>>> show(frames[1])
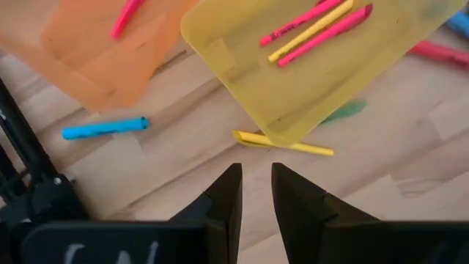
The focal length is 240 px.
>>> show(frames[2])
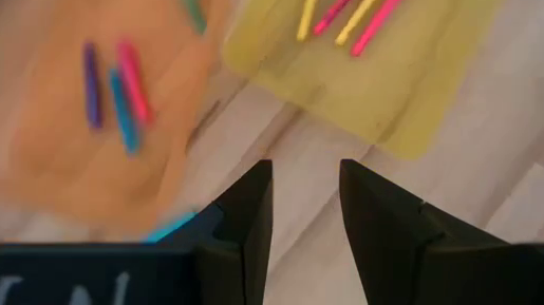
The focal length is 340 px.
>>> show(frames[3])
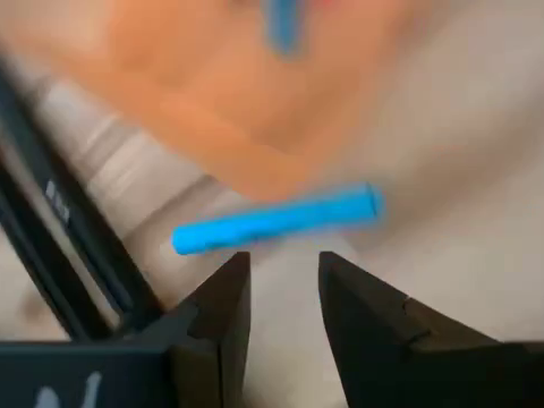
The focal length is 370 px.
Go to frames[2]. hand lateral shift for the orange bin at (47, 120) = left 24 cm
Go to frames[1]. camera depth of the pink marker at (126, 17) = 32 cm
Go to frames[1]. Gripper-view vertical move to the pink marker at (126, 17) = up
